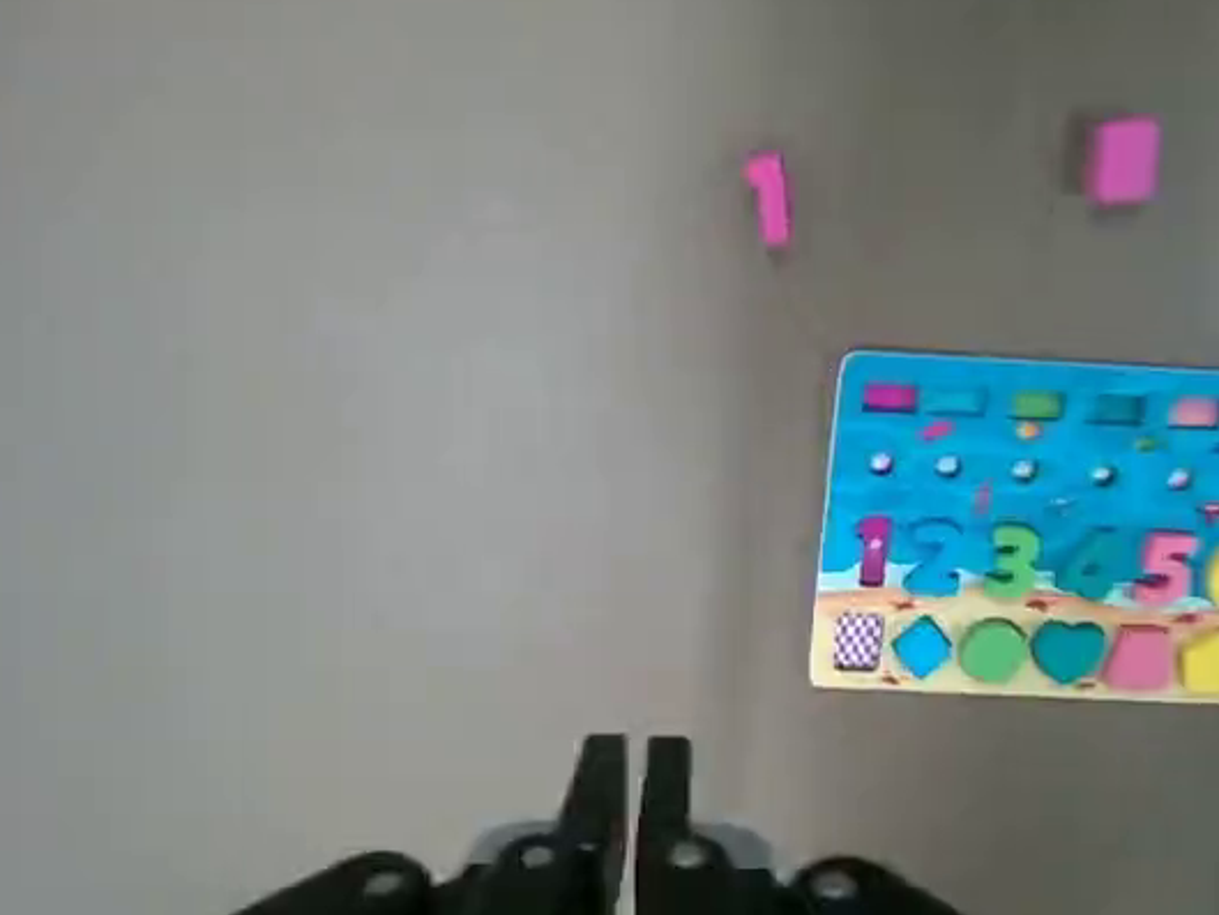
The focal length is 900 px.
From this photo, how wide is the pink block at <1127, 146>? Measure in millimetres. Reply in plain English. The width across the pink block at <1127, 146> works out to 29 millimetres.
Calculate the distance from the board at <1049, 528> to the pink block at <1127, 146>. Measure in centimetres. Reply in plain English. The Euclidean distance from the board at <1049, 528> to the pink block at <1127, 146> measures 18 centimetres.
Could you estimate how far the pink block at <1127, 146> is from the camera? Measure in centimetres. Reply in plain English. The pink block at <1127, 146> appears at a camera distance of 38 centimetres.
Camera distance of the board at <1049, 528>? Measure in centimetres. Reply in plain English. From where the picture was taken, the board at <1049, 528> is about 44 centimetres away.
